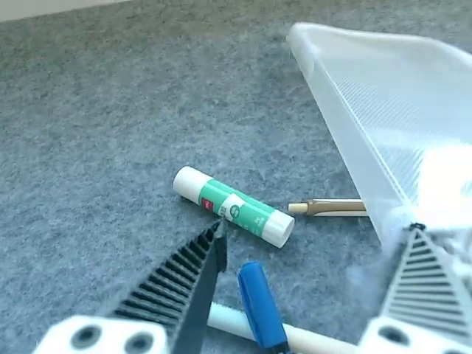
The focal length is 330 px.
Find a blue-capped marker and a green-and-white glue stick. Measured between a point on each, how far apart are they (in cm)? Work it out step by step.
Blue-capped marker: pixel (258, 302), depth ≈ 16.7 cm
Green-and-white glue stick: pixel (232, 207), depth ≈ 20.7 cm
Gap across the image ≈ 4.6 cm
Depth gap = 20.7 − 16.7 = 4.0 cm
Distance = √(gap across the image² + depth gap²) = √(4.6² + 4.0²) = 6.1 cm
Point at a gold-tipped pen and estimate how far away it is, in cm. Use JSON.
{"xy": [328, 209], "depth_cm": 20.9}
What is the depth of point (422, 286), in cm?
8.6
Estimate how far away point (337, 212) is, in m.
0.209
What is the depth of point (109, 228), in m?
0.225
